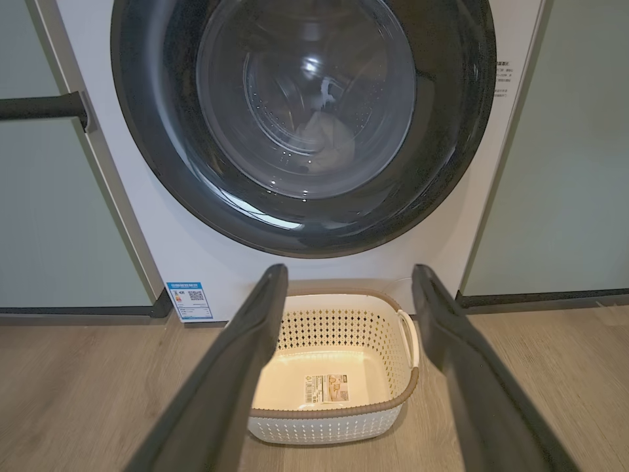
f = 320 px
d_depth(the spot at (78, 353), the spot at (368, 421)): 295mm
greater camera distance (the spot at (385, 391), the blue sticker at pixel (190, 300)): the blue sticker at pixel (190, 300)
range the spot at (347, 97) to the blue sticker at pixel (190, 300): 514mm
the spot at (347, 97) camera distance: 453mm
